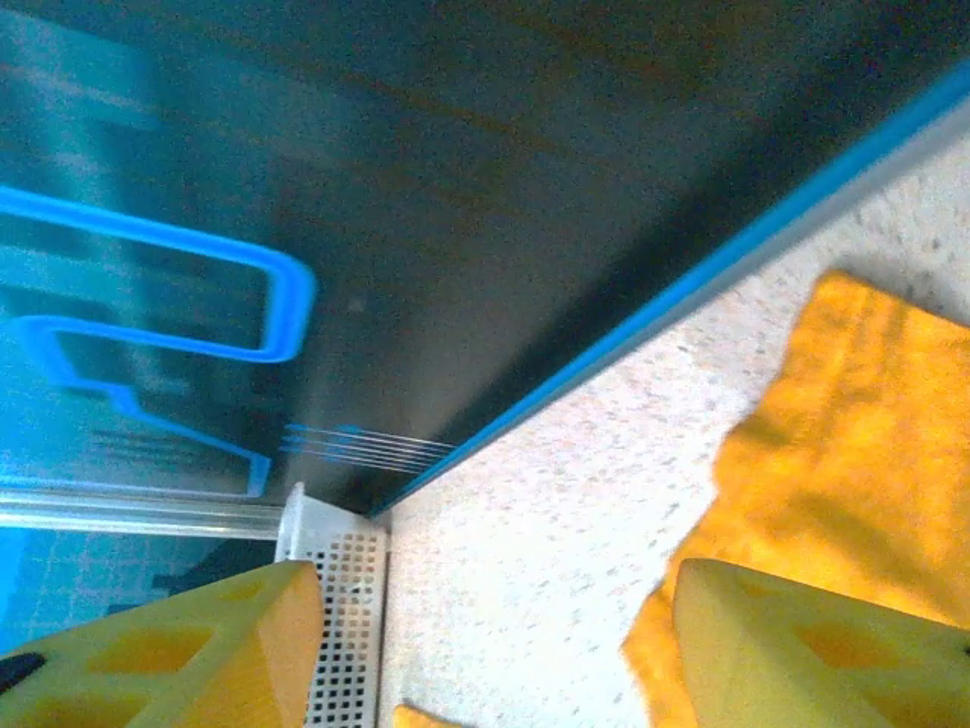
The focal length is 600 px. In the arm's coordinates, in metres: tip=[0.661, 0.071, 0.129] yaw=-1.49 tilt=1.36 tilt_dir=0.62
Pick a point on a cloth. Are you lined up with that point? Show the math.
Cloth: at (843, 478)
Going straight down, the gripper lands at: (966, 623)
Error right in the picture: about -0.015 m
Error up in the picture: about 0.038 m
Picture right, in the arm's axes = (cos(yaw), sin(yaw)) = (cos(-1.49), sin(-1.49)) = (0.081, -0.997)
Picture up, in the arm's axes = (-sin(yaw), cos(yaw)) = (0.997, 0.081)
Move = error right * picture right + error up * picture up = -0.015 * (0.081, -0.997) + 0.038 * (0.997, 0.081) = (0.037, 0.018) m
Goal = tip + move = (0.661, 0.071) + (0.037, 0.018) = (0.698, 0.089) m
Distance to move = sqrt(0.037^2 + 0.018^2) = 0.041 m
Lined up (within 0.02 m)? 0.041 >= 0.02, so no
